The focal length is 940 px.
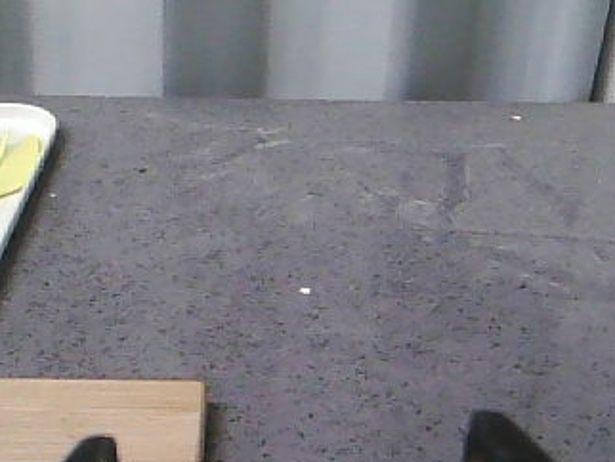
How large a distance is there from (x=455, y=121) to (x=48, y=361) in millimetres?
361

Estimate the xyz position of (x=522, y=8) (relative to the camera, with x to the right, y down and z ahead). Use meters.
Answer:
(0.155, -0.161, 0.688)

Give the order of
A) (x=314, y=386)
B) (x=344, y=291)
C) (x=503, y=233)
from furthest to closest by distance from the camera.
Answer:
(x=503, y=233) → (x=344, y=291) → (x=314, y=386)

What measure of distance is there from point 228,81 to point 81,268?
10.34 inches

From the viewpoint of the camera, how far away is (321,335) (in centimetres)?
46.0

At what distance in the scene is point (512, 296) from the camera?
0.49 meters

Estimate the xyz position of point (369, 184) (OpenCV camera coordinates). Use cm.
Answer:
(3.9, -2.9, 59.3)

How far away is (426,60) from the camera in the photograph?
70.7 centimetres

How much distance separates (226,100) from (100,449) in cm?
60.6

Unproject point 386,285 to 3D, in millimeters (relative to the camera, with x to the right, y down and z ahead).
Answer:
(42, 29, 500)

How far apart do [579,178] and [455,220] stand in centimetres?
10.5

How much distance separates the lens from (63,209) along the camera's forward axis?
1.813 ft

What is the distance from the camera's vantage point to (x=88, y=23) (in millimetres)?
699

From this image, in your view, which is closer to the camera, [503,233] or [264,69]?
[503,233]

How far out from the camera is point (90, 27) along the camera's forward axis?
27.54 inches

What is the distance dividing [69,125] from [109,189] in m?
0.10

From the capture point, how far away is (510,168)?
618 millimetres

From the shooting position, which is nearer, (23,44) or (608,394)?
(608,394)

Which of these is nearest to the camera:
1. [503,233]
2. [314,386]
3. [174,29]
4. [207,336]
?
[314,386]

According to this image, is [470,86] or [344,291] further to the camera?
[470,86]

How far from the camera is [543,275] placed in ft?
1.68

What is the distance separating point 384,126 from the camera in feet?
2.18

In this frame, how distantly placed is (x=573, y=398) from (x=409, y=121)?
0.29 m
